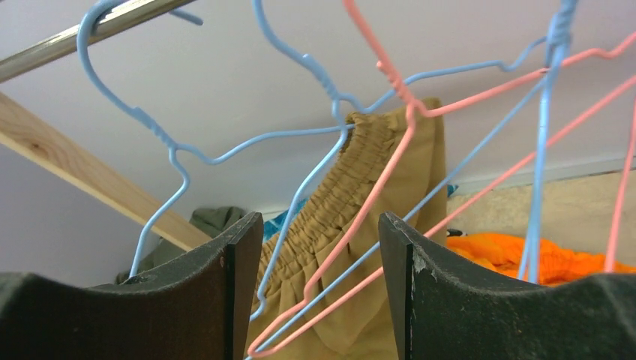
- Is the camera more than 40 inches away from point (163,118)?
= No.
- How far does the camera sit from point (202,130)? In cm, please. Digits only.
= 59.3
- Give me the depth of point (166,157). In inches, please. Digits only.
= 26.3
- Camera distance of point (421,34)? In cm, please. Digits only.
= 41.4
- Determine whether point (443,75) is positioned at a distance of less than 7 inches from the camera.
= No.
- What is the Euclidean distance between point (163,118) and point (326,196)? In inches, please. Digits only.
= 17.0
